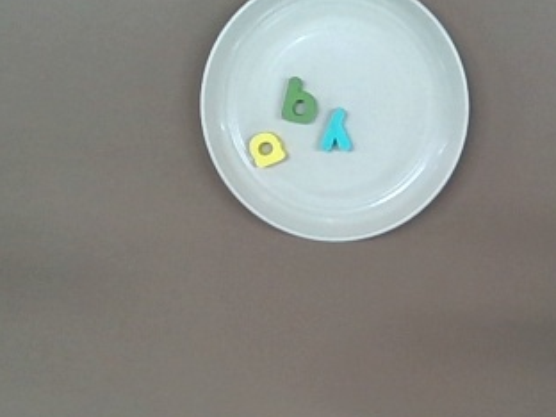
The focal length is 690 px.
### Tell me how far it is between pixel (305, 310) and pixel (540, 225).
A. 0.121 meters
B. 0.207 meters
B

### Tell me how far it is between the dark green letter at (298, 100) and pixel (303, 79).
0.017 meters

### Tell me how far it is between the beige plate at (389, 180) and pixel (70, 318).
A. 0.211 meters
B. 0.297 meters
B

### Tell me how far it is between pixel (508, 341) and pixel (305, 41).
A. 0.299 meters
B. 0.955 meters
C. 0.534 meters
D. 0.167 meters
A

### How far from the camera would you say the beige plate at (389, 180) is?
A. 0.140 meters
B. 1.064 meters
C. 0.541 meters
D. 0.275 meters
C

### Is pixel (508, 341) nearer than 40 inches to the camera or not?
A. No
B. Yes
B

